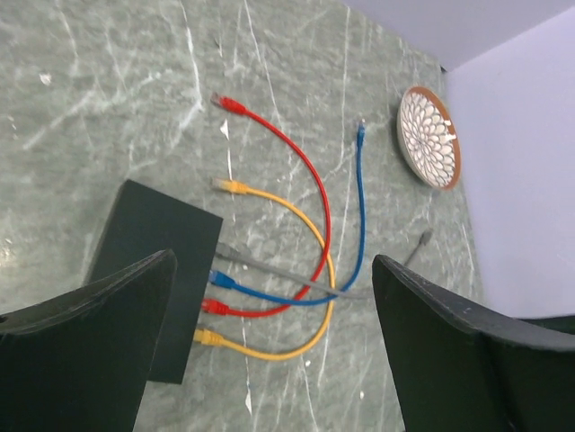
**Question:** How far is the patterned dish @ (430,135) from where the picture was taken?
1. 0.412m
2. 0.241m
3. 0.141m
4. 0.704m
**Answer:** 4

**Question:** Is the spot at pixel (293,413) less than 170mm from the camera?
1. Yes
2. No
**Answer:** 2

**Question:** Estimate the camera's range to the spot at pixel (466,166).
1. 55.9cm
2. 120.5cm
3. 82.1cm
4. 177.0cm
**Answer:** 3

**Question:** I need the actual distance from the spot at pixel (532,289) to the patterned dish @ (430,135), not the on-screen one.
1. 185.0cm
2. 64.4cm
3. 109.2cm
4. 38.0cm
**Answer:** 4

